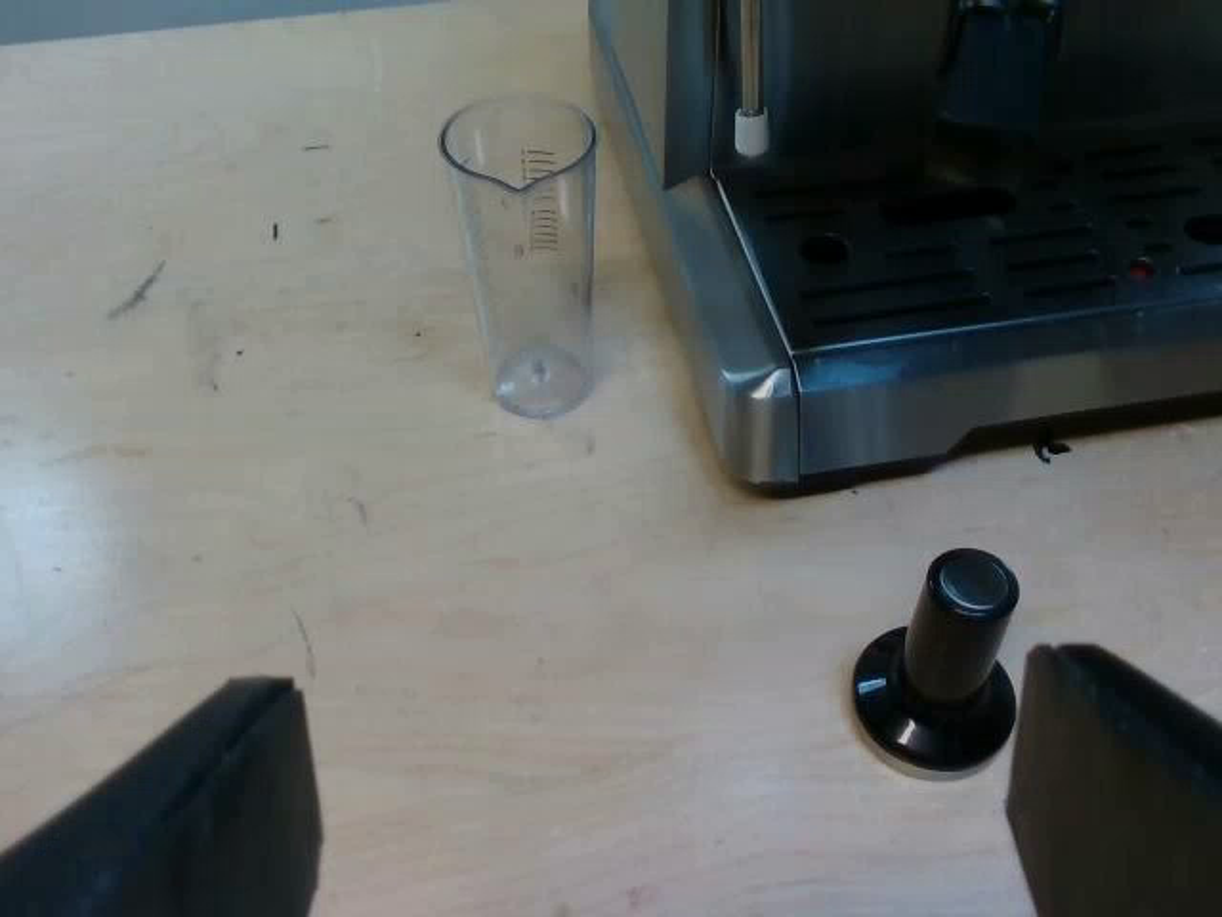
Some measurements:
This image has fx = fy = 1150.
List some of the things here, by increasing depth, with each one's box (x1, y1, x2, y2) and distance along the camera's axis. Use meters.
- black coffee tamper: [853, 548, 1020, 772]; 0.344 m
- clear plastic measuring cup: [439, 96, 596, 418]; 0.409 m
- silver espresso machine: [590, 0, 1222, 489]; 0.439 m

